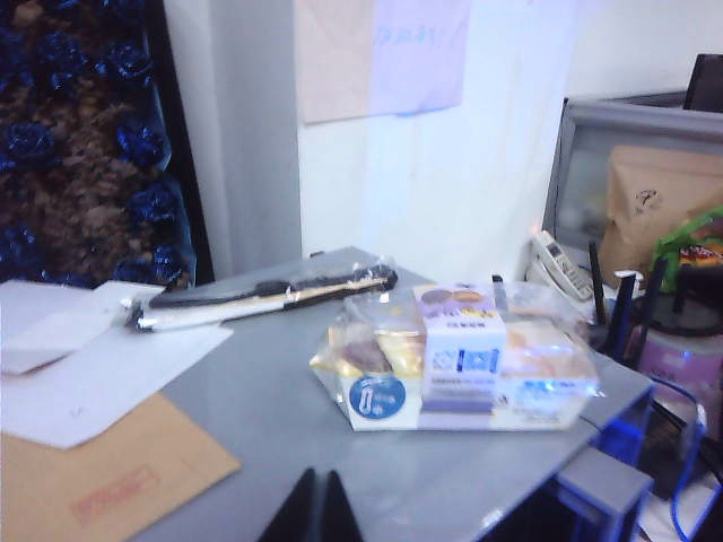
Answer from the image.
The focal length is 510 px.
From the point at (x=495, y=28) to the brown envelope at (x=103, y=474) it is 75.8 centimeters.
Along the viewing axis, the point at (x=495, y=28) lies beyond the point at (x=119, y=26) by 23.6 centimeters.
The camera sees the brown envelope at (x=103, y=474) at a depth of 24.7 centimeters.
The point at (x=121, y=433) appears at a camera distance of 27.3 centimeters.
